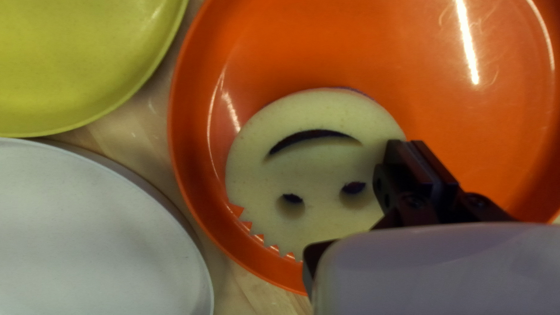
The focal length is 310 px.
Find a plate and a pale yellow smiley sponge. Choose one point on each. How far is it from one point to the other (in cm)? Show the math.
Plate: at (326, 46), depth ≈ 17.9 cm
Pale yellow smiley sponge: at (309, 120), depth ≈ 15.1 cm
Offset in the image plane ≈ 4.8 cm
Depth offset = 17.9 − 15.1 = 2.8 cm
Total distance = √(offset in the image plane² + depth offset²) = √(4.8² + 2.8²) = 5.6 cm
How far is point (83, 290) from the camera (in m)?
0.276
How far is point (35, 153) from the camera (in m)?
0.217
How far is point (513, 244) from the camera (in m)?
0.074
